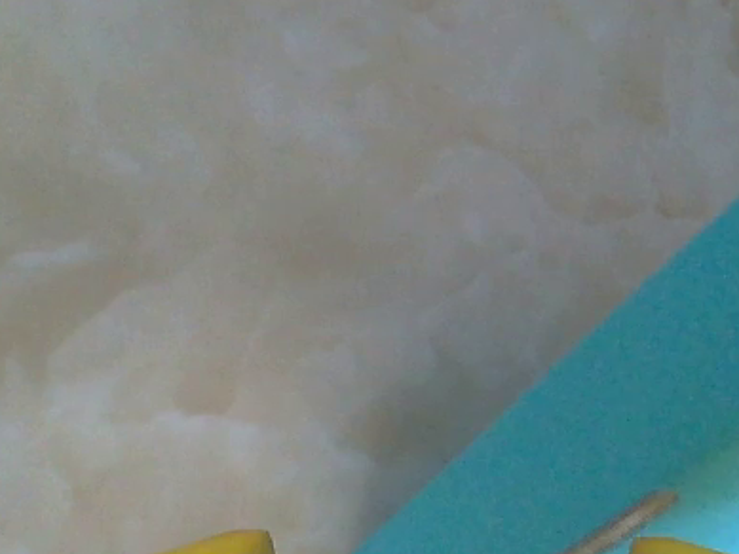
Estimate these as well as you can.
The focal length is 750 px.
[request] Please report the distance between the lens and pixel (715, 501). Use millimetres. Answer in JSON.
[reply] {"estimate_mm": 89}
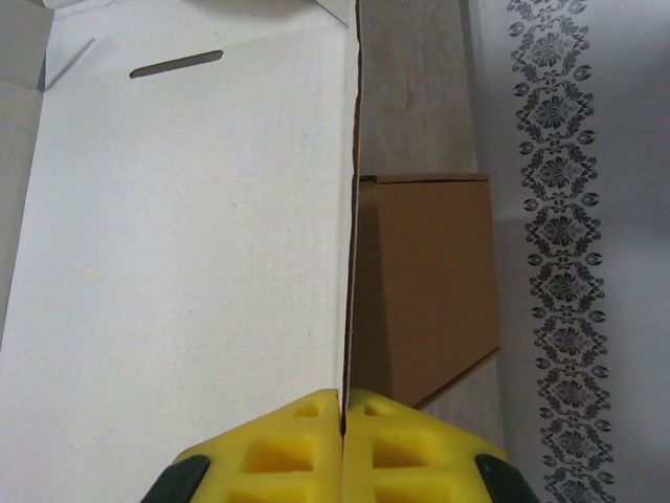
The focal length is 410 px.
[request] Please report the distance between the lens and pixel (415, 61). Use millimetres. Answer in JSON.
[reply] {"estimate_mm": 358}
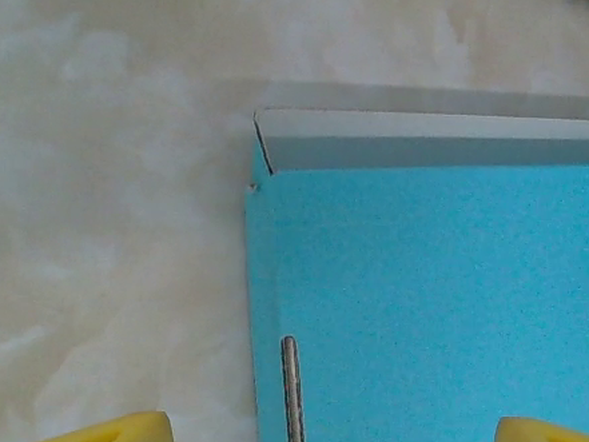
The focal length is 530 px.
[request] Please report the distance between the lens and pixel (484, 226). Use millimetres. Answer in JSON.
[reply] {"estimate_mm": 166}
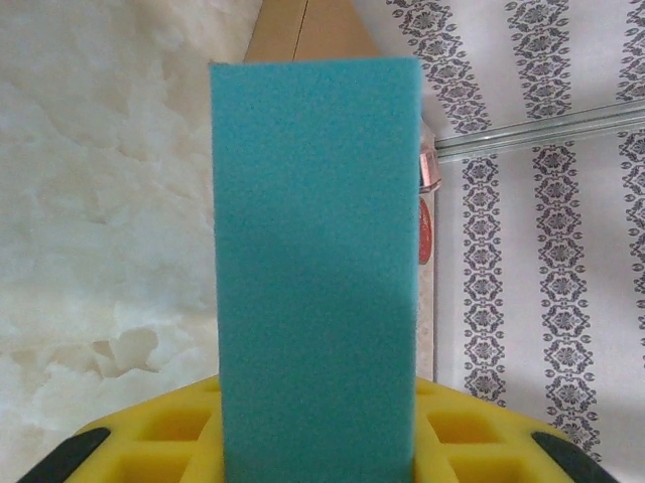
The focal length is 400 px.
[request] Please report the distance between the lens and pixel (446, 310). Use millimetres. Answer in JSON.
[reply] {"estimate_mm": 780}
